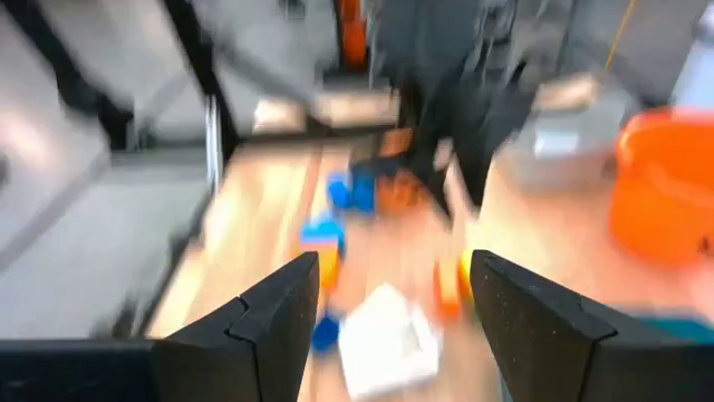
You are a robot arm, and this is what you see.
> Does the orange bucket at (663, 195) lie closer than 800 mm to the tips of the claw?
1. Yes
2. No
1
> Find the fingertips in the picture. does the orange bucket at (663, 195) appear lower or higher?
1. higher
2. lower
1
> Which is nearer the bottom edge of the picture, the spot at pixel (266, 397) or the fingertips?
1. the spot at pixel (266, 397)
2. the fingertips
1
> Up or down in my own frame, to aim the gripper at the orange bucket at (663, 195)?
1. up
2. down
2
